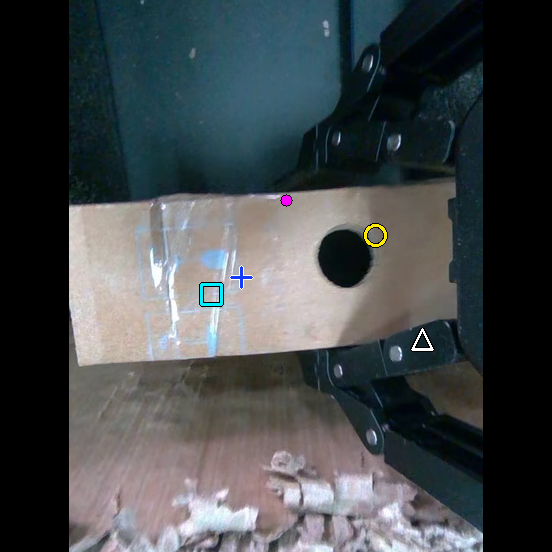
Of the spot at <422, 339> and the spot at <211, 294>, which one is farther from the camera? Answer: the spot at <211, 294>
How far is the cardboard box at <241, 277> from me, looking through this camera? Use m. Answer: approx. 0.13 m
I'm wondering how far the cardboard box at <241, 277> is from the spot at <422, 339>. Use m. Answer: approx. 0.06 m
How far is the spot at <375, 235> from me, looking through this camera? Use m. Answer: approx. 0.13 m
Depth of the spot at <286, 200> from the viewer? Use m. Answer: approx. 0.13 m
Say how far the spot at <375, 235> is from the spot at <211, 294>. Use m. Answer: approx. 0.06 m
